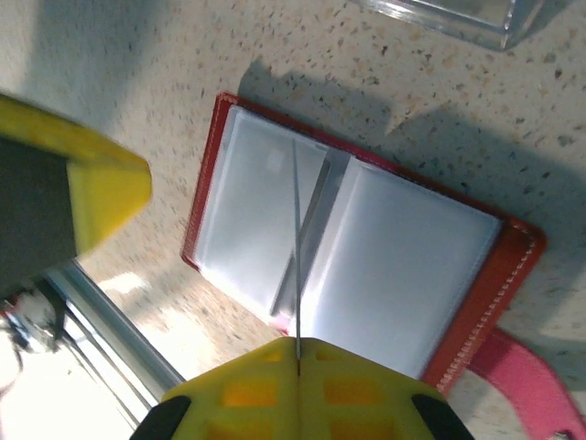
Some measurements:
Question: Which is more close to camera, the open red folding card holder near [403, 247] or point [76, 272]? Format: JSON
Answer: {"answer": "open red folding card holder near [403, 247]"}

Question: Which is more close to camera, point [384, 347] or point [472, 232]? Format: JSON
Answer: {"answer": "point [472, 232]"}

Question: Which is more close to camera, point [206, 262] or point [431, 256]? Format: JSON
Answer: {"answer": "point [431, 256]"}

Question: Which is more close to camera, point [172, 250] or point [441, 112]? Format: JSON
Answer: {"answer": "point [441, 112]"}

